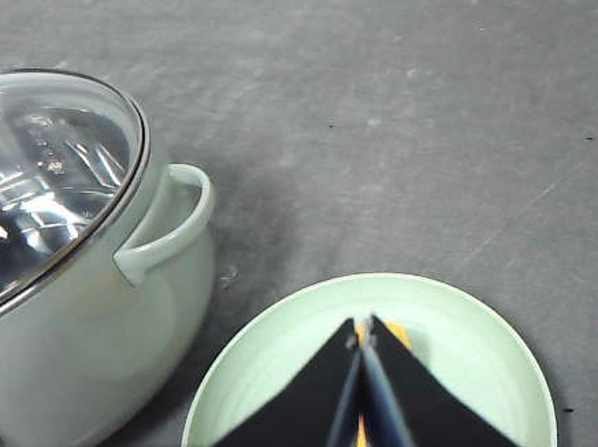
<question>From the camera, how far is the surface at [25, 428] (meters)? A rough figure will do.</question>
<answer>0.33 m</answer>
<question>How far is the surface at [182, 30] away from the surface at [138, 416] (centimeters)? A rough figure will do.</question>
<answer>53 cm</answer>
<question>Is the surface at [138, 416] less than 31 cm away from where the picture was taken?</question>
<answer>no</answer>
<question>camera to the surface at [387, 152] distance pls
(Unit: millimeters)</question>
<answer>534 mm</answer>
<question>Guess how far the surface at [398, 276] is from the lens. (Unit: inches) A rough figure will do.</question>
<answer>16 in</answer>
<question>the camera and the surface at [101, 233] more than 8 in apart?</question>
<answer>yes</answer>
